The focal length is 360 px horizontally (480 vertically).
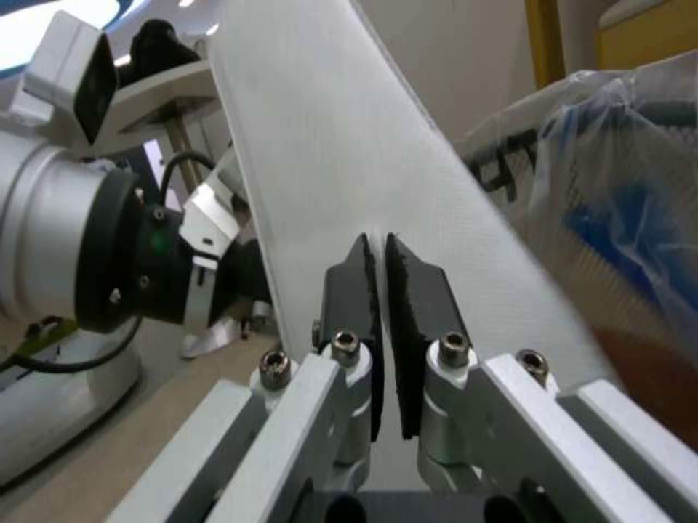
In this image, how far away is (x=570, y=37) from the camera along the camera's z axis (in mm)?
1525

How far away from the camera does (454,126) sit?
184.7 centimetres

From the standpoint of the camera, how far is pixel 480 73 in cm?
171.8

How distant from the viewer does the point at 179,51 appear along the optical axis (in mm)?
1184

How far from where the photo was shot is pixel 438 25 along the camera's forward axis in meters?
1.75

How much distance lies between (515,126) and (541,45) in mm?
1259

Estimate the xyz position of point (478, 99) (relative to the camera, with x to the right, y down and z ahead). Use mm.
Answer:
(641, -607, 1758)

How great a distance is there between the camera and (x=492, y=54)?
1.67 meters

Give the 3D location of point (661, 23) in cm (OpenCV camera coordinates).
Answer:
(88.4, -50.9, 100.6)

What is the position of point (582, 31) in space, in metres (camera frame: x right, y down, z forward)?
(0.991, -0.738, 1.499)

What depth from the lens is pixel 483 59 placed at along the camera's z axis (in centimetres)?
169.4

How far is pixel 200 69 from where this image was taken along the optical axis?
1.15 metres

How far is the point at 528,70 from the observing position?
5.262ft

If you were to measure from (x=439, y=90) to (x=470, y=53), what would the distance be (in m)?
0.19
